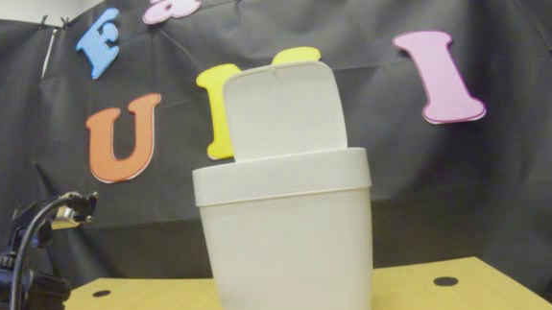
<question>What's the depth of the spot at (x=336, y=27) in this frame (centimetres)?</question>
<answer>79.0 centimetres</answer>
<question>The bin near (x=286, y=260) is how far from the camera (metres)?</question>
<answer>0.299 metres</answer>
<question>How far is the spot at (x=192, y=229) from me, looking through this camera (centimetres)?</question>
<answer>77.9 centimetres</answer>
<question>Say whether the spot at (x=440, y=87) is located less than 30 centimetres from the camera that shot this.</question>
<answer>No</answer>
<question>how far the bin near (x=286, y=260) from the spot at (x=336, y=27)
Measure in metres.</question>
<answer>0.749 metres</answer>
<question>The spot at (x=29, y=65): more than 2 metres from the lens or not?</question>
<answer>No</answer>
